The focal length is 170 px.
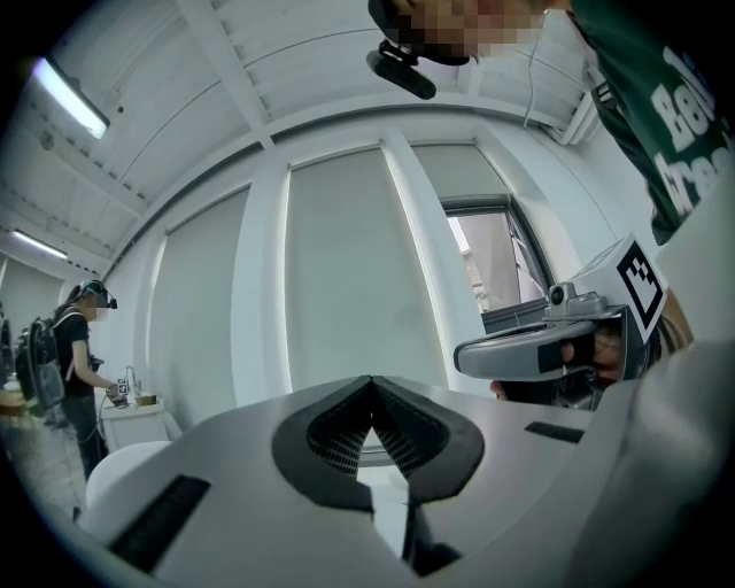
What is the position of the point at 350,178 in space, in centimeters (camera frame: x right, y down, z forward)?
(-13.0, -79.1, 103.6)

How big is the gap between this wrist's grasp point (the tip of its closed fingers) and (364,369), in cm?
69.8

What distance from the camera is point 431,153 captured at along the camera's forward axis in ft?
3.51

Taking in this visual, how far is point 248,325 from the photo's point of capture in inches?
27.39

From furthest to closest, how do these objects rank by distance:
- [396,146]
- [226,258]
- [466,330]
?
[226,258] → [396,146] → [466,330]

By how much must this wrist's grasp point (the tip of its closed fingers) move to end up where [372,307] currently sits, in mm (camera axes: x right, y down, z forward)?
(4, 2, 702)

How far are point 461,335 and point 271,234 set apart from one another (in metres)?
1.04

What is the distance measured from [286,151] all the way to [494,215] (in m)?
1.66

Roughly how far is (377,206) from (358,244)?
27.7 cm

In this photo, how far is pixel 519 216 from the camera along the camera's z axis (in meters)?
0.93

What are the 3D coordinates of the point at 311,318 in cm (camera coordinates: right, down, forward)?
(-29.0, 11.6, 83.3)

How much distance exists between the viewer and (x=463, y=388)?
58.0cm

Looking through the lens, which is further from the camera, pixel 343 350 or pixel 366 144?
pixel 366 144

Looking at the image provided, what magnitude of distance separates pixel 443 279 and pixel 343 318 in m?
0.48

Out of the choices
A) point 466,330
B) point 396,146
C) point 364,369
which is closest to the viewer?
point 466,330

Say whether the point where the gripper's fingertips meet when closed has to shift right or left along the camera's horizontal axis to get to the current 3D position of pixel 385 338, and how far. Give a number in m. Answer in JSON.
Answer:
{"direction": "right", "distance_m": 0.061}

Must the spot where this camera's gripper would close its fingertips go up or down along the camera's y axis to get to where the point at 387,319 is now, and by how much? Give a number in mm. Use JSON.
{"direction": "down", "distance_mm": 59}

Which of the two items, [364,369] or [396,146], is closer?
[364,369]

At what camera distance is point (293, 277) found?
89.9 cm

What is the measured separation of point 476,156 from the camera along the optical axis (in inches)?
41.12

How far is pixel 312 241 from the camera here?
94.0 cm

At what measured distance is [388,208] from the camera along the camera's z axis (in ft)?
3.09

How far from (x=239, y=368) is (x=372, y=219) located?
1017 millimetres

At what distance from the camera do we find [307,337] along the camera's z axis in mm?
813

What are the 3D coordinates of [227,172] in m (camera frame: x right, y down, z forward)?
(-1.192, -1.032, 1.026)

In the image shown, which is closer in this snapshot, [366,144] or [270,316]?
[270,316]

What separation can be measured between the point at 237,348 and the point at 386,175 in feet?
4.33
